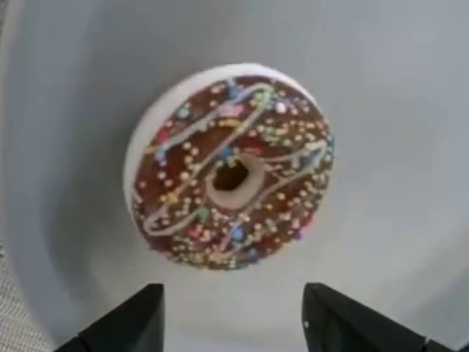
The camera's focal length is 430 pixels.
Measured across, the donut at (229, 161) comes to 4.8 centimetres.
Looking through the camera, the donut at (229, 161) is about 9.2 centimetres away.
